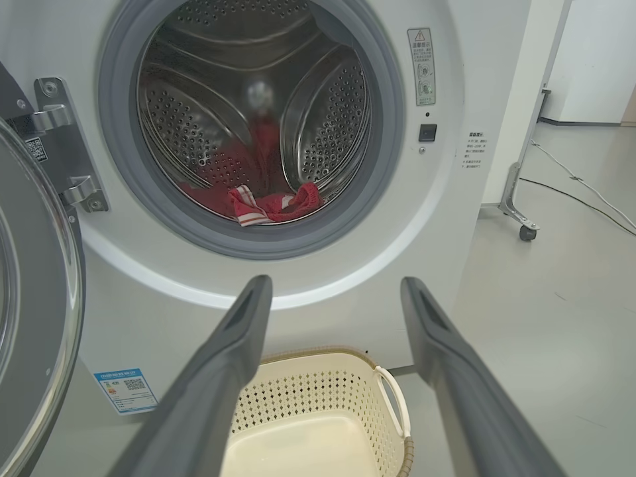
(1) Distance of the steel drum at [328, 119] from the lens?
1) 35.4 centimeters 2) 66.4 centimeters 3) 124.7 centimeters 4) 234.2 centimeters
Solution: 2)
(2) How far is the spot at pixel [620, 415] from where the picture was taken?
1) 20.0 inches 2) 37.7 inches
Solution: 1)
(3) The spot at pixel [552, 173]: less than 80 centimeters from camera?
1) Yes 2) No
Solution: 2)
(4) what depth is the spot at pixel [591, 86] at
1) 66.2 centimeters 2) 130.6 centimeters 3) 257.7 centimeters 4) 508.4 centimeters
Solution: 3)
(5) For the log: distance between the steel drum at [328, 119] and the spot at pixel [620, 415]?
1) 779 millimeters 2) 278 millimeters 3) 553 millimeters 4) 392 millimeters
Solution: 1)
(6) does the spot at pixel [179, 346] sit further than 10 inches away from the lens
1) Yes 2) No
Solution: 1)
